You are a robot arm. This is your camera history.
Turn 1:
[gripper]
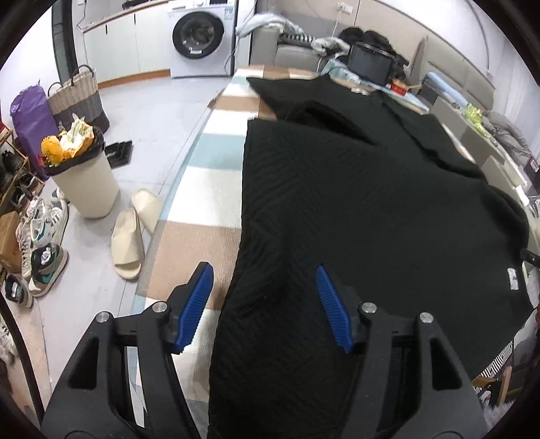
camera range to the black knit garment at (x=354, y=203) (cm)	17.5
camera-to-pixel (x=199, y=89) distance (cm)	171.3
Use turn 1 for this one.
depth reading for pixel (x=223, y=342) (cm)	9.6
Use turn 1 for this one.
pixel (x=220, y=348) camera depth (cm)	9.3
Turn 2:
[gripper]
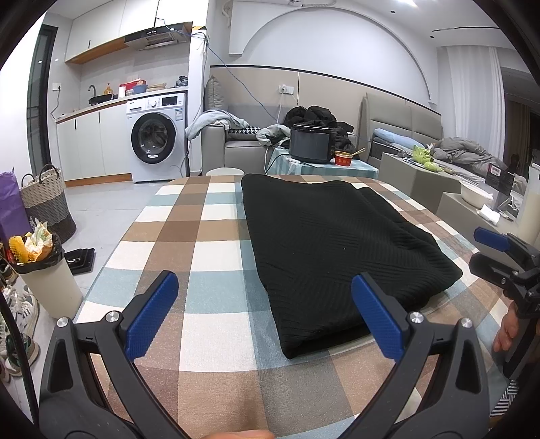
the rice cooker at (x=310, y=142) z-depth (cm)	125.3
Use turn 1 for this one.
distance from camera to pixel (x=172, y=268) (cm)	14.3
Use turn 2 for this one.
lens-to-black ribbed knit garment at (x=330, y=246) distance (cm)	31.3
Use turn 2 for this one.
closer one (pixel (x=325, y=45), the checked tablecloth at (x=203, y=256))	checked tablecloth at (x=203, y=256)
